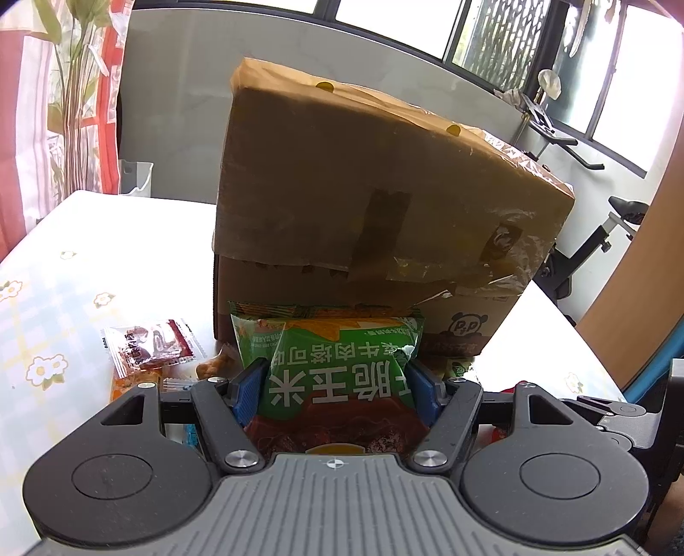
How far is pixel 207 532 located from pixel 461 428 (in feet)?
0.205

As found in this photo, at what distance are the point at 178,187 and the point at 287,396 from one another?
155.0cm

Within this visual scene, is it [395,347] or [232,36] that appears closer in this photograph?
[395,347]

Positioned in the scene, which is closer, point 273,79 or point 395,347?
point 395,347

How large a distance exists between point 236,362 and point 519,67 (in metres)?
2.475

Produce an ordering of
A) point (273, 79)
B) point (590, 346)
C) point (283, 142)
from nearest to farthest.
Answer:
1. point (273, 79)
2. point (283, 142)
3. point (590, 346)

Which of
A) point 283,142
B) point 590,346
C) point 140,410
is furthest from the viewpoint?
point 590,346

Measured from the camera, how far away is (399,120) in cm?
17.6

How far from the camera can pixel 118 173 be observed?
0.651 m

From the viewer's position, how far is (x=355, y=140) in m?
0.180

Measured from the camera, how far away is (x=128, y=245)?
1.142 feet

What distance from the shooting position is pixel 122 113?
1029 mm

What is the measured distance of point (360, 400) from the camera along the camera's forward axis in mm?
121

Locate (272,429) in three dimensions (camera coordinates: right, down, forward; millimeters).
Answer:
(-26, 56, 119)

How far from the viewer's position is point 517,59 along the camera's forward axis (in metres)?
1.514

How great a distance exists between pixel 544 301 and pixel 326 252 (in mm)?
525

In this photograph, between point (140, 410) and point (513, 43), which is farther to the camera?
point (513, 43)

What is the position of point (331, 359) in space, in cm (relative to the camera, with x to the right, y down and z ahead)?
(-0.2, 2.7, 12.5)

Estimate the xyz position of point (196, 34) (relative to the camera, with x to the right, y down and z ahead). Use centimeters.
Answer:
(-58.7, -107.7, 92.7)

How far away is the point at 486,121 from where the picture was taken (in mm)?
1582

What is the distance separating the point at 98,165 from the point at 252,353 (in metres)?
0.709

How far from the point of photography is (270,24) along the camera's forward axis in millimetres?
995

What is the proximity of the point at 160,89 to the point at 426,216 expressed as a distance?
142.2cm
